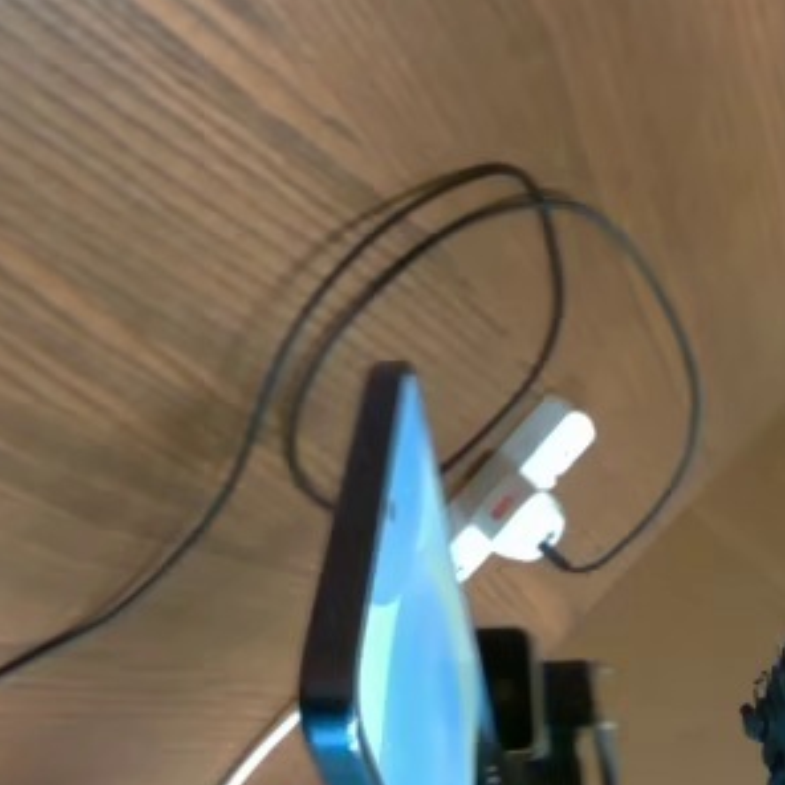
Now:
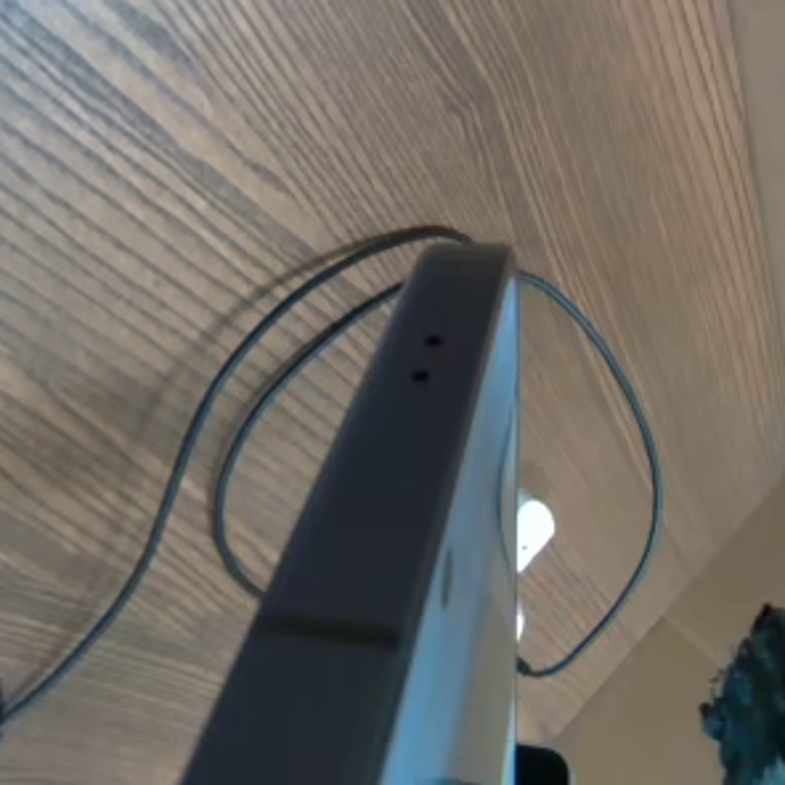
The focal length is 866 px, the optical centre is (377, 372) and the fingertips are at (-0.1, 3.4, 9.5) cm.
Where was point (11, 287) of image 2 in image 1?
[112, 249]
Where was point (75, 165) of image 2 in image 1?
[168, 134]
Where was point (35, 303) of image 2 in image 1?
[133, 261]
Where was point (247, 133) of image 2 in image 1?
[323, 91]
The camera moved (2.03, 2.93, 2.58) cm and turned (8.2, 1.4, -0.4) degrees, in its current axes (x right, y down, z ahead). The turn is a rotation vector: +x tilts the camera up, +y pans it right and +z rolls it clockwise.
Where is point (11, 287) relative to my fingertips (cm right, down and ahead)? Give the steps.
Match in image 1: (112, 249)
Lens distortion: small
With the camera's turn undone = (112, 249) rotated by (-8.2, -1.4, 0.4) degrees = (92, 371)
Disparity in y = 371 - 287 = 84 px
Pixels from centre = 371 - 372 = -1 px
Depth = (focal length * move down - pixels from centre * move ahead) / disparity = (866 * 2.93 - (-1) * 2.58) / 84 = (2537.38 - (-2.58)) / 84 = 2539.96 / 84 = 30.2 cm
Right of the camera = (x - centre x) * depth / focal length = (11 - 377) * 30.2 / 866 = -12.8 cm
Down from the camera = (y - centre y) * depth / focal length = (287 - 372) * 30.2 / 866 = -3.0 cm
From the fingertips = (right, down, depth) - fingertips = (-12.8, -3.0, 30.2) - (-0.1, 3.4, 9.5) = (-12.7, -6.4, 20.7) cm
If I closed now, would that point be between the fingertips? no
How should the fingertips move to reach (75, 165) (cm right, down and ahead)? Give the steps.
Match in image 1: (168, 134)
Lens distortion: small
With the camera's turn undone = (168, 134) rotated by (-8.2, -1.4, 0.4) degrees = (153, 261)
Disparity in y = 261 - 165 = 96 px
Pixels from centre = 261 - 372 = -111 px
Depth = (focal length * move down - pixels from centre * move ahead) / disparity = (866 * 2.93 - (-111) * 2.58) / 96 = (2537.38 - (-286.38)) / 96 = 2823.76 / 96 = 29.4 cm
Right of the camera = (x - centre x) * depth / focal length = (75 - 377) * 29.4 / 866 = -10.3 cm
Down from the camera = (y - centre y) * depth / focal length = (165 - 372) * 29.4 / 866 = -7.0 cm
From the fingertips = (right, down, depth) - fingertips = (-10.3, -7.0, 29.4) - (-0.1, 3.4, 9.5) = (-10.2, -10.4, 19.9) cm
If I closed now, would that point be between the fingertips? no
